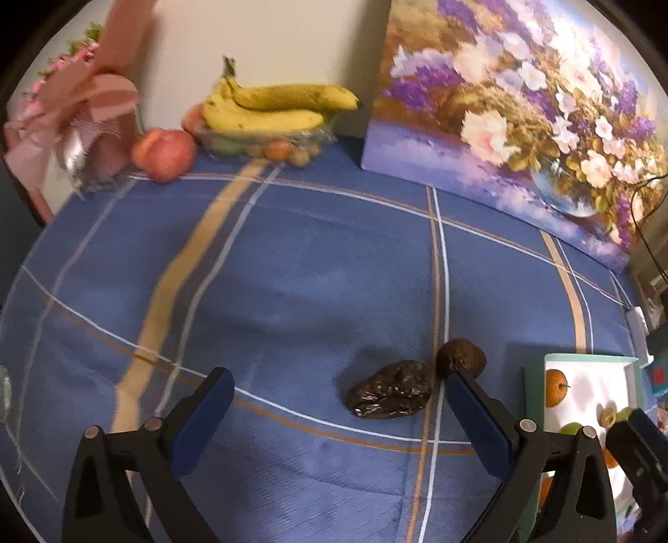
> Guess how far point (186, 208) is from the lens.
approx. 0.240 metres
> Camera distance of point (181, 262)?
approx. 0.202 metres
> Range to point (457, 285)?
approx. 0.219 metres
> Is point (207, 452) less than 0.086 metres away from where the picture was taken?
no
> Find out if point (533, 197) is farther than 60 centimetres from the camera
no
